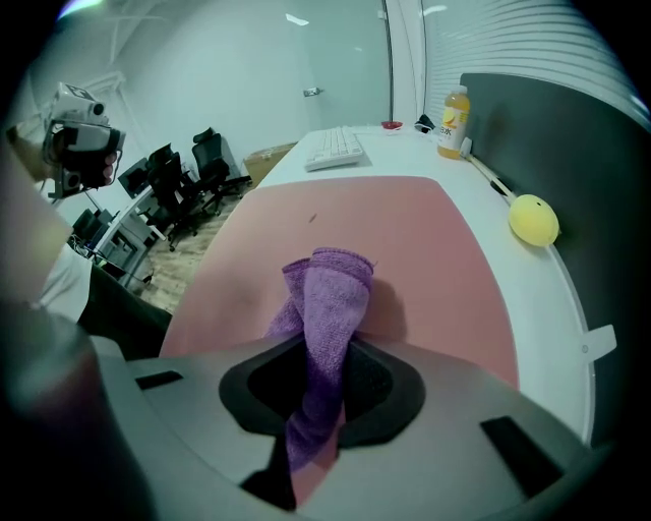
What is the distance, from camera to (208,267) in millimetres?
196

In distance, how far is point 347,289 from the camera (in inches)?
3.86

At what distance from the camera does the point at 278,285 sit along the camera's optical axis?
0.162 metres

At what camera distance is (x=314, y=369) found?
0.082m

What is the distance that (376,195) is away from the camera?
9.09 inches

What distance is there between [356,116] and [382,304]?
201.9 cm

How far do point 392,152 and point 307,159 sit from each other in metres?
0.236

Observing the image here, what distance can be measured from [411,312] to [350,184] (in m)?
0.232

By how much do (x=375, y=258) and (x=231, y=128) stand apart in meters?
2.657

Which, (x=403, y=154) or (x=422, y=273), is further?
(x=403, y=154)

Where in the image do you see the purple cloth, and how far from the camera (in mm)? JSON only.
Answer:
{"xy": [328, 290], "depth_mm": 99}

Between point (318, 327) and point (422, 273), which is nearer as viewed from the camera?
point (318, 327)

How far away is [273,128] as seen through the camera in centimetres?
158.8

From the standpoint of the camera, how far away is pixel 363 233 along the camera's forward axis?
187 millimetres

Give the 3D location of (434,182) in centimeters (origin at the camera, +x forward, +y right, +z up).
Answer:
(24.0, 20.6, 14.3)

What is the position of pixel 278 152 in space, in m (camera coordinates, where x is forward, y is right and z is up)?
(1.565, -0.566, 1.245)

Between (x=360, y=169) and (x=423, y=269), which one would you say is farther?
(x=360, y=169)

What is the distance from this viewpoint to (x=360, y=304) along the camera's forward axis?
0.318 ft
